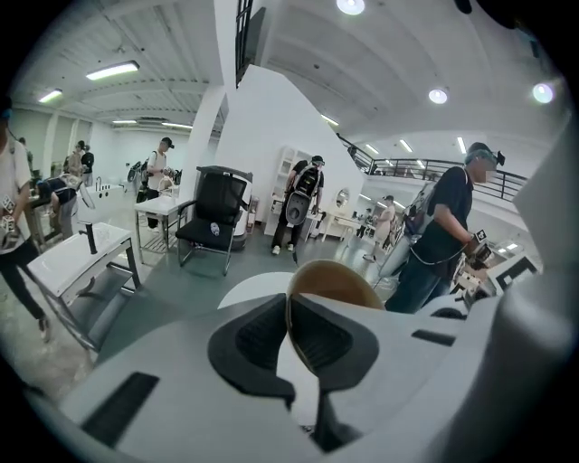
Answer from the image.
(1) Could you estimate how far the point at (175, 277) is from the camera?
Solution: 104.8cm
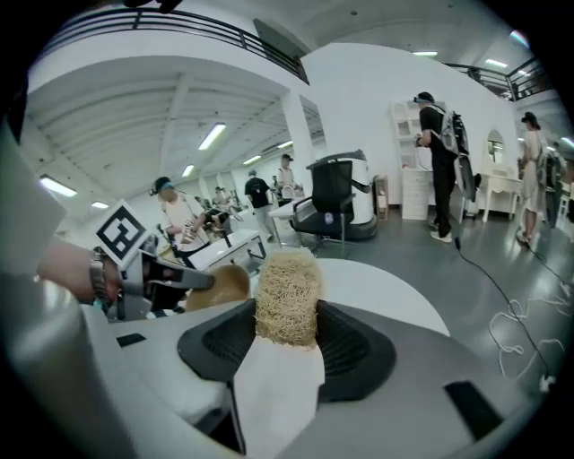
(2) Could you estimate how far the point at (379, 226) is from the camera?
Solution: 180.1cm
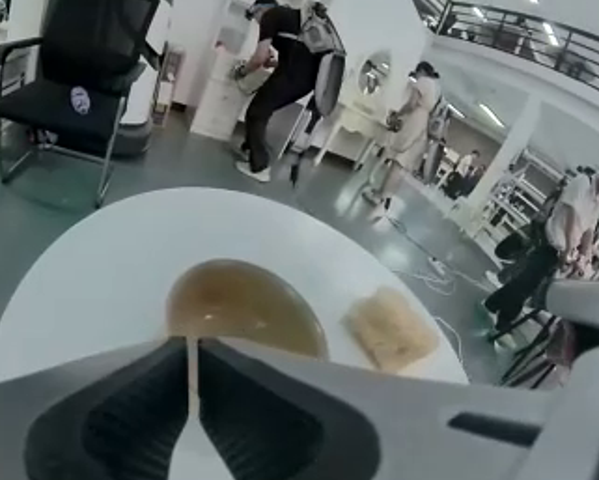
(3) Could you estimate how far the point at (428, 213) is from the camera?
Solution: 423.4cm
